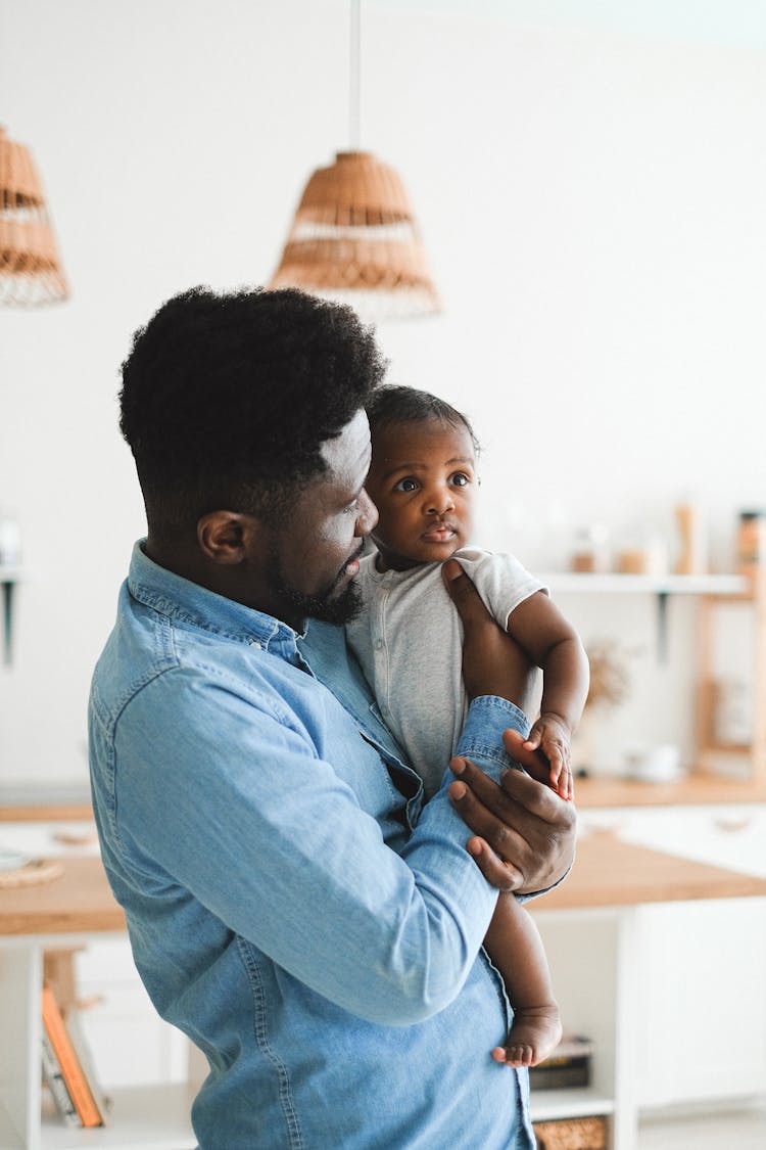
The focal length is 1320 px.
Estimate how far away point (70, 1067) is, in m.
2.189
